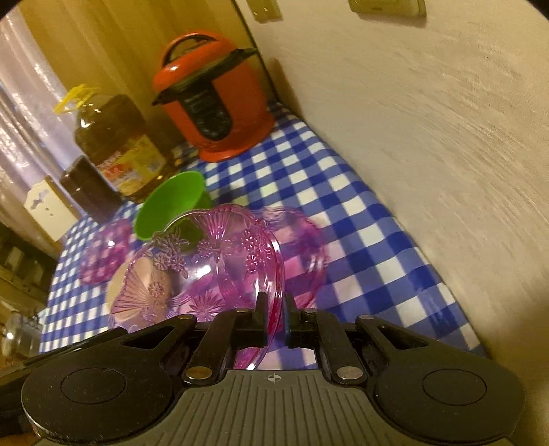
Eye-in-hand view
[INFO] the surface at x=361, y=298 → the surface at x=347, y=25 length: 289 millimeters
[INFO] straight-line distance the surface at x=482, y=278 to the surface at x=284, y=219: 263 millimeters
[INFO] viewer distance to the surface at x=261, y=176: 474 millimeters
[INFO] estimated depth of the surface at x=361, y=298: 271 millimeters
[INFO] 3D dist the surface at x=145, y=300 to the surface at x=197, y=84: 401 millimeters
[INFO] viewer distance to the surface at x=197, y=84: 405 millimeters
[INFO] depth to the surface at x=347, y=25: 175 millimeters
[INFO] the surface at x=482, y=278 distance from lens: 166 millimeters
